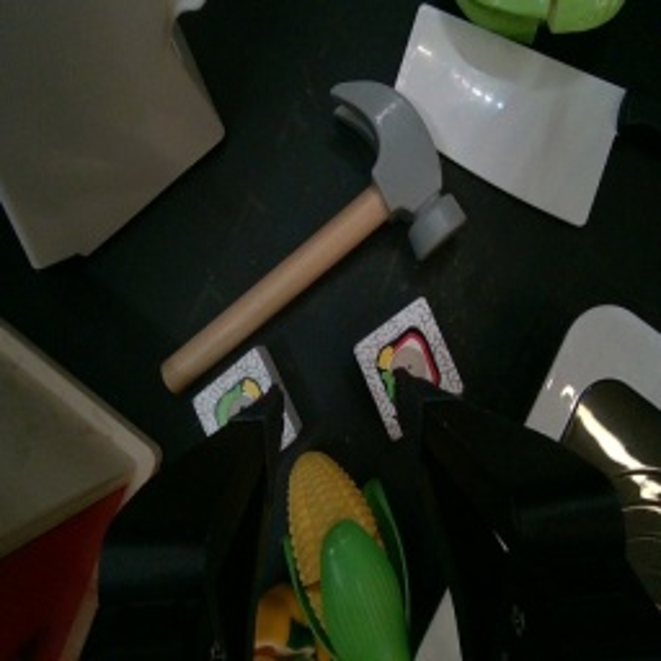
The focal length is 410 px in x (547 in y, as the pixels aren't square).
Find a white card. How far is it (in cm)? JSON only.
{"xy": [504, 104], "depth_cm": 19.8}
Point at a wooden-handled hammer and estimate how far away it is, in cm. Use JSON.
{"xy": [362, 220], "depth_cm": 19.5}
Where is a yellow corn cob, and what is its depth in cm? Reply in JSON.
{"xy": [324, 512], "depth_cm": 17.6}
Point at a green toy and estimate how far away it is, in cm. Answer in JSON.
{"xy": [362, 600], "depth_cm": 16.4}
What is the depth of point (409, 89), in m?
0.204
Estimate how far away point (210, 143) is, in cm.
21.5
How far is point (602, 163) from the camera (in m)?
0.192
